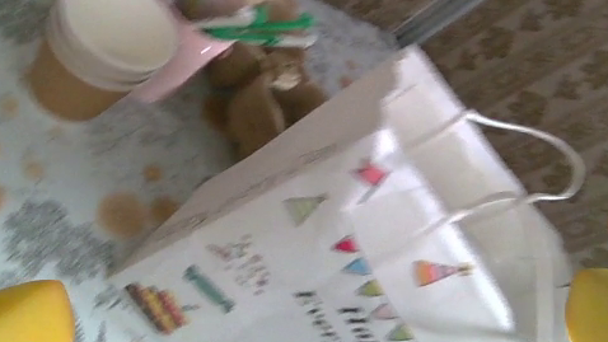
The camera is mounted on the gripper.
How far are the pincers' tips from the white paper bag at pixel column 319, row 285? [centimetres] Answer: 19.9 cm
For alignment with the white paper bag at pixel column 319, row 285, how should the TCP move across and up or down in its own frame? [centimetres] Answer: 0.4 cm to the right, 13.8 cm down
